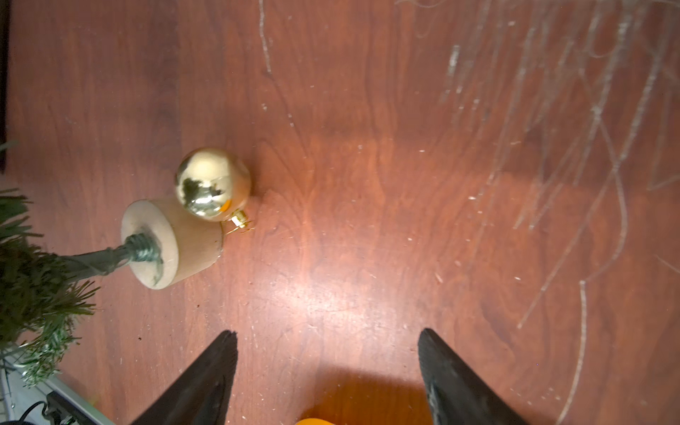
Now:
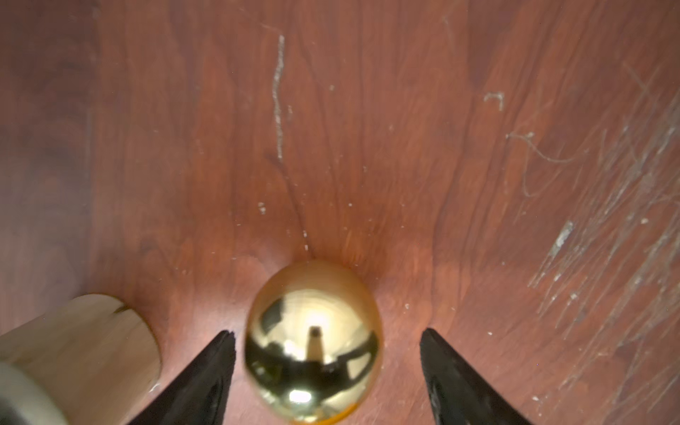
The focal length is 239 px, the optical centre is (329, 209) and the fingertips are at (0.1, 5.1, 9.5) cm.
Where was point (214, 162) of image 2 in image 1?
[236, 87]
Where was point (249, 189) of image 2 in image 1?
[256, 97]
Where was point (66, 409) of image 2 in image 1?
[172, 225]
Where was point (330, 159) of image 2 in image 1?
[297, 61]
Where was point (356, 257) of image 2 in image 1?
[321, 121]
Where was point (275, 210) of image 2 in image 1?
[271, 105]
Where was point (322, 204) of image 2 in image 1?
[296, 92]
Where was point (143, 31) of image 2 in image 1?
[197, 27]
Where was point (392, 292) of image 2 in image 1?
[348, 139]
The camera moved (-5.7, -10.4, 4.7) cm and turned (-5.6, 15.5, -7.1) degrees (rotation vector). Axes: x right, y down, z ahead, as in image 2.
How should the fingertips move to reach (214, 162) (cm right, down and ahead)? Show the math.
In image 1: (236, 87)
Lens distortion: small, but non-square pixels can throw off triangulation
Depth: about 11.8 cm
Right of the camera: about -5.7 cm
Down from the camera: about -2.1 cm
Offset = (right, down, depth) - fingertips = (-5.7, -2.1, 11.8) - (0.1, 5.1, 9.5) = (-5.8, -7.2, 2.3) cm
Between the fingers? no
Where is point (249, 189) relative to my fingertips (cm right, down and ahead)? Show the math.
In image 1: (256, 97)
Lens distortion: small, but non-square pixels can throw off triangulation
Depth: about 11.9 cm
Right of the camera = (x - centre x) * depth / focal length = (249 - 329) * 11.9 / 239 = -4.0 cm
Down from the camera = (y - centre y) * depth / focal length = (189 - 209) * 11.9 / 239 = -1.0 cm
Offset = (right, down, depth) - fingertips = (-4.0, -1.0, 11.9) - (0.1, 5.1, 9.5) = (-4.1, -6.1, 2.4) cm
Between the fingers? no
